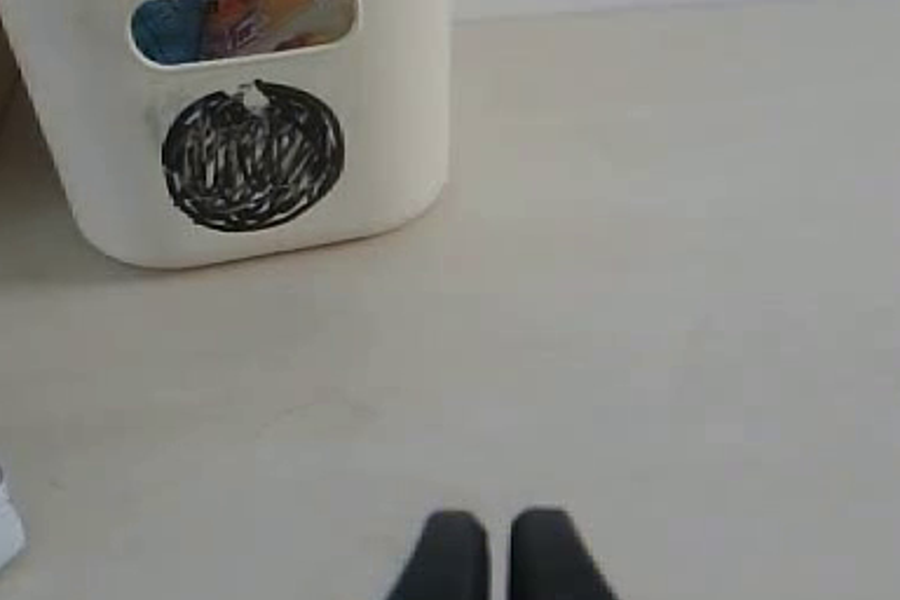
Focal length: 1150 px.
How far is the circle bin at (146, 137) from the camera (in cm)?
40.6
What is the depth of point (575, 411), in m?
0.397
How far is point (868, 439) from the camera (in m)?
0.384
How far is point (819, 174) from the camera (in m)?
0.521
